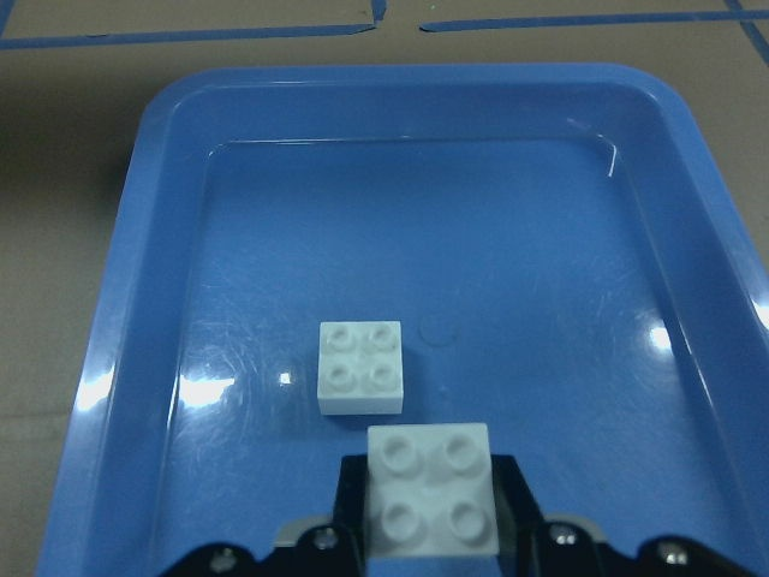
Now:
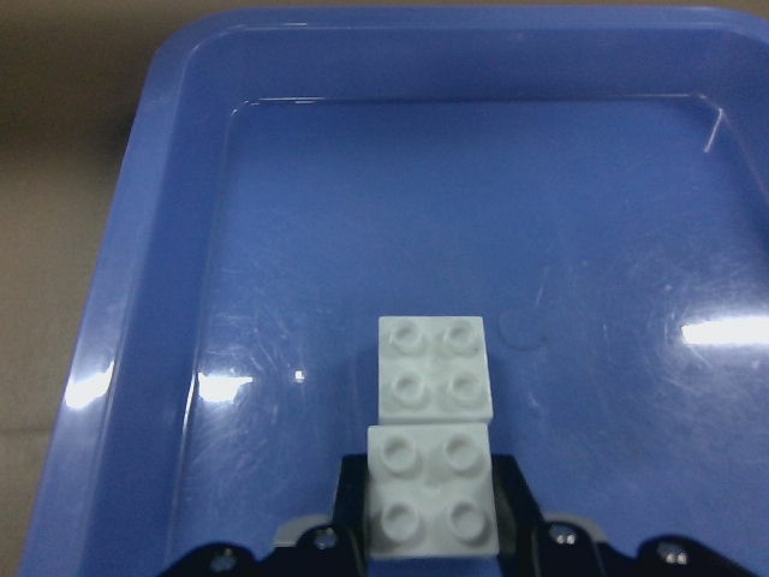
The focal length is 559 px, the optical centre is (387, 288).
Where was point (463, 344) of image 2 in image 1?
[383, 342]
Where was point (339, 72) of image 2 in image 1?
[298, 119]
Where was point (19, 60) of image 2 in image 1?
[30, 107]
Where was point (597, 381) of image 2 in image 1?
[494, 371]
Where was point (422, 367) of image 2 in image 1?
[351, 360]
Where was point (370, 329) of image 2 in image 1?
[317, 332]
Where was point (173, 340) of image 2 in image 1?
[161, 342]
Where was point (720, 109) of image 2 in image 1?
[614, 146]
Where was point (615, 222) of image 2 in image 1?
[520, 243]
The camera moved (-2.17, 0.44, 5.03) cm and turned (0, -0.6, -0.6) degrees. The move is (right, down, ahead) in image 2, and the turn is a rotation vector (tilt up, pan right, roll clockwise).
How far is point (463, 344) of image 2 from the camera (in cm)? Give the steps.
Same point in image 1: (383, 342)
Lens distortion: small
Corrected for the turn = (383, 342) rotated by (0, 0.6, 0.6) degrees = (388, 342)
Disparity in x = 388 - 463 = -75 px
Pixels from centre = 388 - 387 = 1 px
Depth = (focal length * move right - pixels from centre * move ahead) / disparity = (559 * (-2.17) - 1 * 5.03) / (-75) = (-1213.03 - 5.03) / (-75) = -1218.06 / (-75) = 16.2 cm
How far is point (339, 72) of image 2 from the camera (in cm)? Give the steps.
Same point in image 1: (298, 119)
Lens distortion: small
Corrected for the turn = (298, 119) rotated by (0, 0.6, 0.6) degrees = (306, 118)
Disparity in y = 118 - 72 = 46 px
Pixels from centre = 118 - 288 = -170 px
Depth = (focal length * move down - pixels from centre * move ahead) / disparity = (559 * 0.44 - (-170) * 5.03) / 46 = (245.96 - (-855.1)) / 46 = 1101.06 / 46 = 23.9 cm
